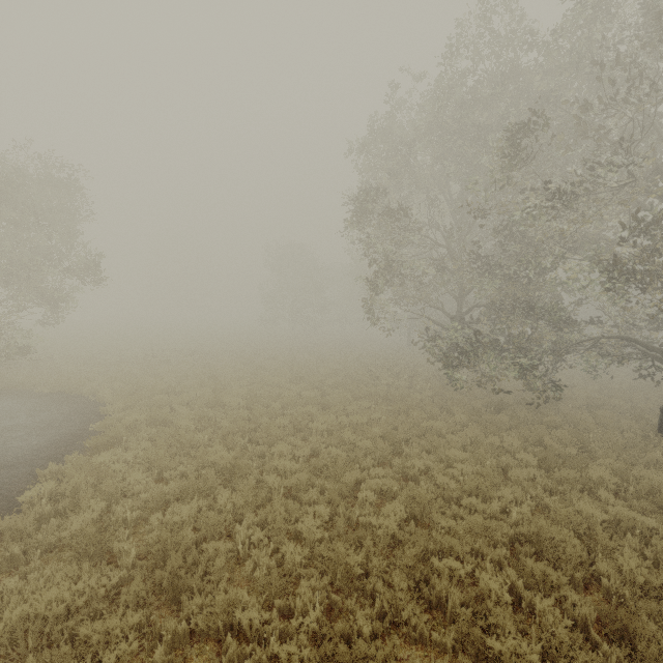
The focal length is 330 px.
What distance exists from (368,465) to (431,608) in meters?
4.06

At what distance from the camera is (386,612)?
4.76m

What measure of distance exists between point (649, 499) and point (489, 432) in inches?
172

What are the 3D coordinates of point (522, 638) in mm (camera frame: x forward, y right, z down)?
(4430, 2554, 4104)

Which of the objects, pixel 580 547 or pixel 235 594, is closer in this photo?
pixel 235 594

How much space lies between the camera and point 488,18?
13.4 meters

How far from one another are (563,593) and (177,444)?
9.07 meters

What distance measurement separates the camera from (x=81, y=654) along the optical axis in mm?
4016

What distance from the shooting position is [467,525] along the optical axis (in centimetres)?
630

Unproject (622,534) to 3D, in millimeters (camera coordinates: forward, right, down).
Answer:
(6770, 5934, 4136)

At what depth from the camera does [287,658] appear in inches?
157

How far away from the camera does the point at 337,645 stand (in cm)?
412

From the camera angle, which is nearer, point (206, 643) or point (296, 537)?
point (206, 643)

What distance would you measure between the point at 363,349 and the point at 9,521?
2767 cm

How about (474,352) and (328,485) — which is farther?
(474,352)

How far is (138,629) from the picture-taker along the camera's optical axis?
4465mm

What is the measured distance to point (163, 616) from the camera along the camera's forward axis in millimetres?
4742

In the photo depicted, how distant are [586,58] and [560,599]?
53.1ft

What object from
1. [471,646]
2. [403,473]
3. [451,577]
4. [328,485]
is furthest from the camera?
[403,473]

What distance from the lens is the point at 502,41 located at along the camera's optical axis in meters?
12.7

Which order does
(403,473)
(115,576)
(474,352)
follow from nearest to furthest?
(115,576) → (403,473) → (474,352)
